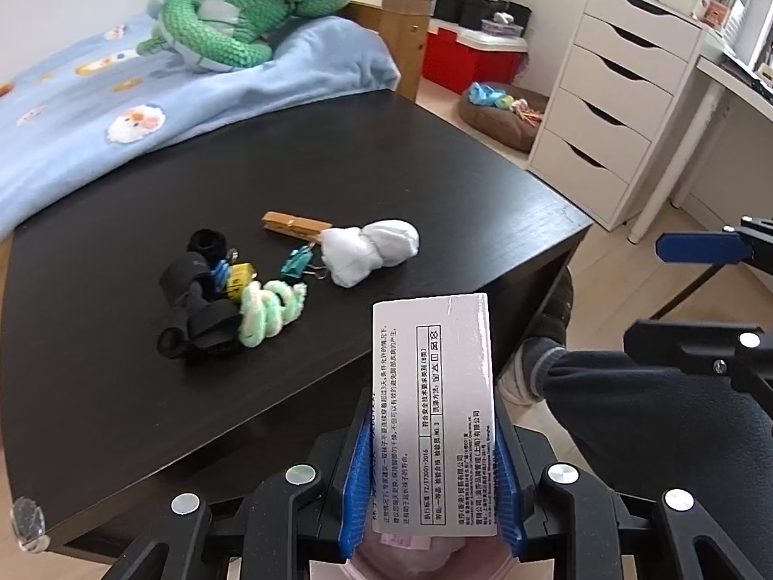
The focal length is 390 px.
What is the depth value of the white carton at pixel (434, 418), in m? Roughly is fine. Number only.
0.10

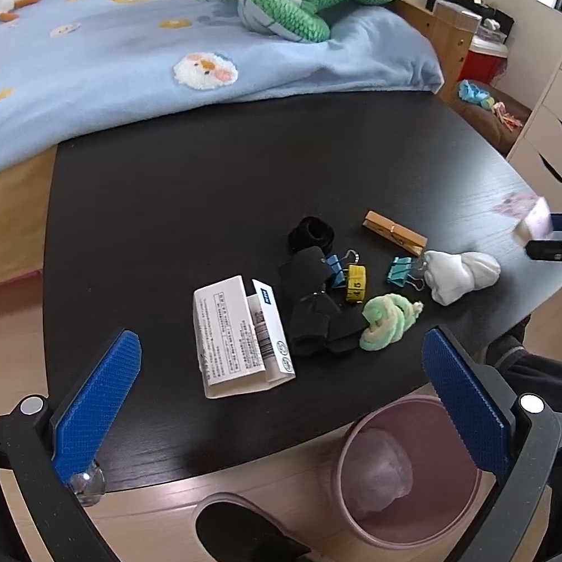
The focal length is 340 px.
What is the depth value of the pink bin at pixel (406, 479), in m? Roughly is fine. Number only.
0.45

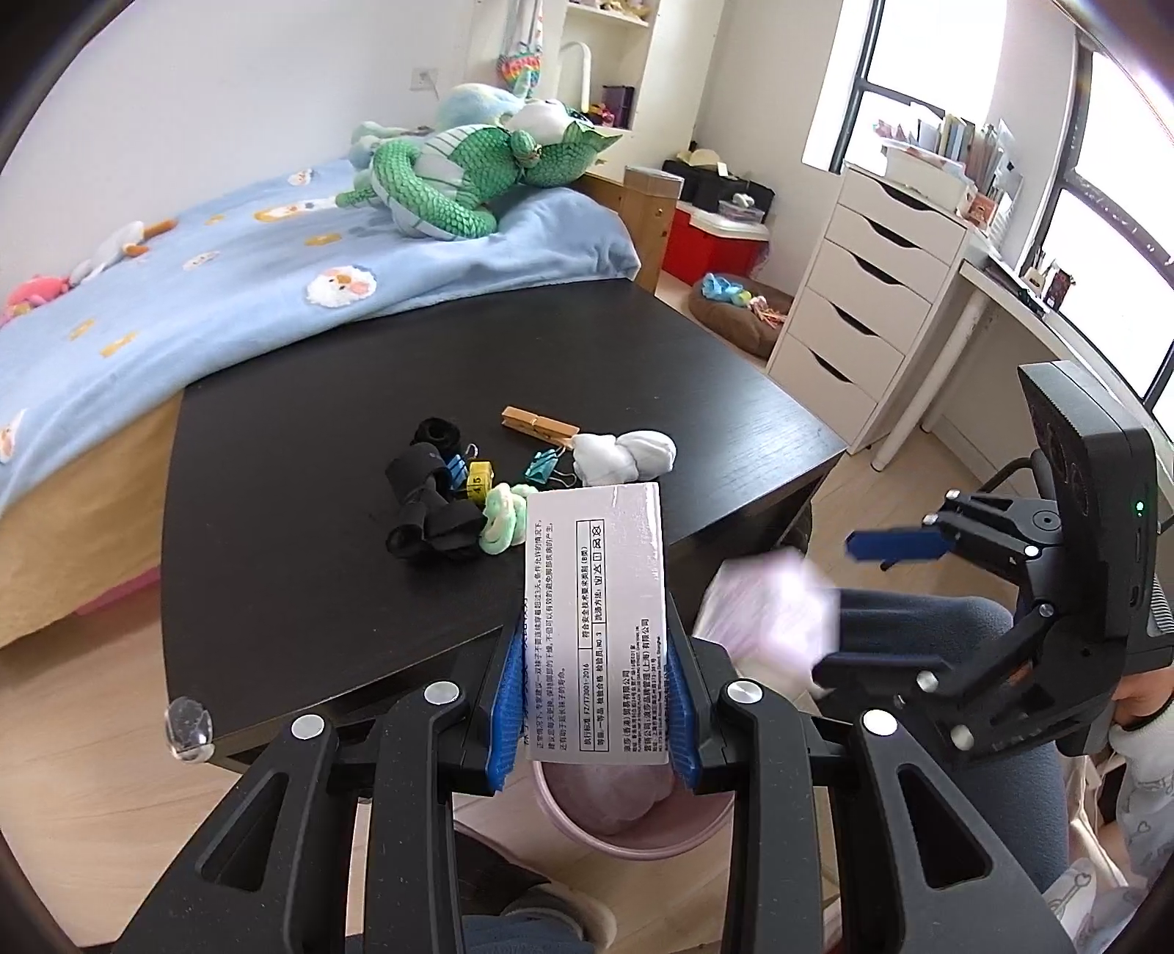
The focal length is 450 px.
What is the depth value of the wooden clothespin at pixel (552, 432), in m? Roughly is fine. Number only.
0.33

